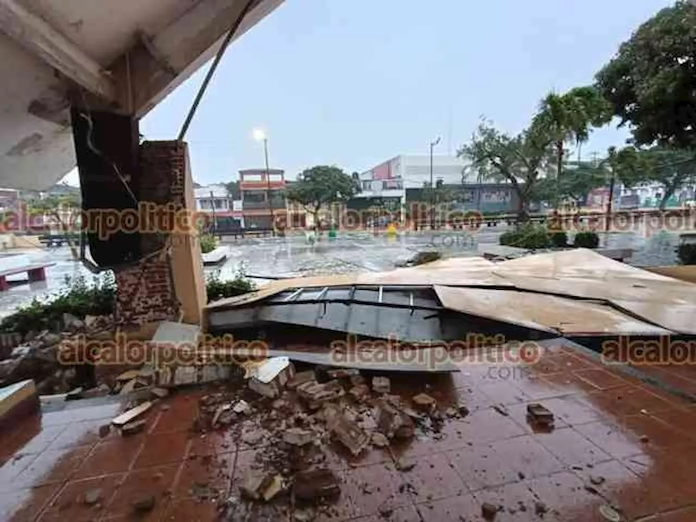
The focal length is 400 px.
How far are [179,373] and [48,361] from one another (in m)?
1.58

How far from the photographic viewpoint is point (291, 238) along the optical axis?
65.9ft

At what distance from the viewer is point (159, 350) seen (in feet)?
9.95

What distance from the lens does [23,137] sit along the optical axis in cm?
265

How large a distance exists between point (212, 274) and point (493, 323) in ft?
12.9

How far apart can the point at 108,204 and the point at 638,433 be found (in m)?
3.52

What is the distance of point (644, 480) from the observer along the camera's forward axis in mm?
1514

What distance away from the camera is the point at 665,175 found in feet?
86.0

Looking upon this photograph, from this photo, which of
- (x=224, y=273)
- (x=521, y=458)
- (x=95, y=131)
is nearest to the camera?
(x=521, y=458)

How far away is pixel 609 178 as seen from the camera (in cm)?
1827

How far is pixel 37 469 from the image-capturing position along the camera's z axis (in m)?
1.77

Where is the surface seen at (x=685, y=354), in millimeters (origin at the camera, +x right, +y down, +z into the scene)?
(2330, 647, 2740)

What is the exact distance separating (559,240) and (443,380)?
907cm

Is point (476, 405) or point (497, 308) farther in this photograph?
point (497, 308)

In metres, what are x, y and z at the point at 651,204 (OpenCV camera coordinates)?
(30.37, -5.64, 39.81)

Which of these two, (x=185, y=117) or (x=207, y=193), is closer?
(x=185, y=117)

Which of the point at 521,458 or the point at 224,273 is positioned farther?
the point at 224,273

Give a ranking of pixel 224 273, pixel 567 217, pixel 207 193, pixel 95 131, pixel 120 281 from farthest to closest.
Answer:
pixel 207 193 → pixel 567 217 → pixel 224 273 → pixel 120 281 → pixel 95 131

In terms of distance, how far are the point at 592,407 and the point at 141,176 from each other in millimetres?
3596

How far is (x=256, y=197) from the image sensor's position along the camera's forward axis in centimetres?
3197

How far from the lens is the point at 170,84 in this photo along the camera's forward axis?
10.3ft

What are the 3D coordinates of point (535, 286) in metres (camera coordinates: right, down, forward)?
(1.83, 0.25, 3.88)

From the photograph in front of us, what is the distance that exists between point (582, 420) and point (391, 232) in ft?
55.9
